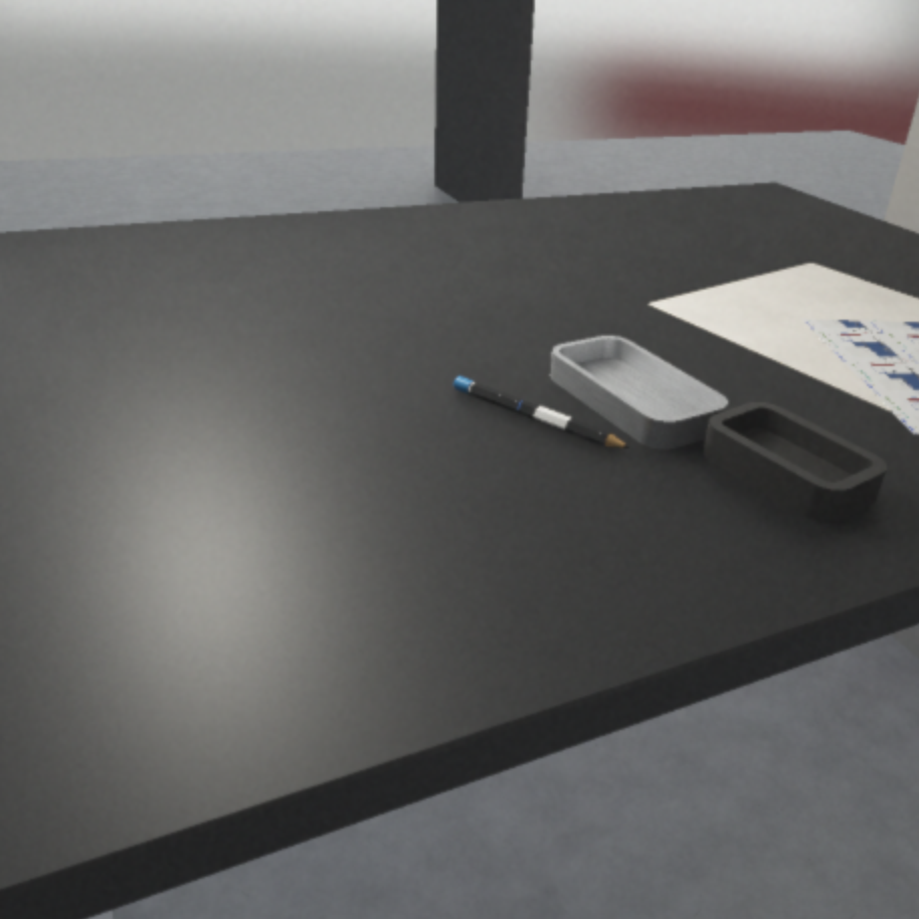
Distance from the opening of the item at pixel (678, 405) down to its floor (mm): 16 millimetres
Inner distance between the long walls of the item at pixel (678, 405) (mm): 58 millimetres
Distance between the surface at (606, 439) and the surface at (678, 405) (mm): 82 millimetres
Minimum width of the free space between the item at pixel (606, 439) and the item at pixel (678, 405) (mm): 17 millimetres
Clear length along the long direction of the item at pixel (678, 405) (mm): 123 millimetres
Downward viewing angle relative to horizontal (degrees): 31°
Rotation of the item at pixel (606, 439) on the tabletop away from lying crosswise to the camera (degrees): 39°
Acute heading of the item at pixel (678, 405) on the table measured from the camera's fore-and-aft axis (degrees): 30°
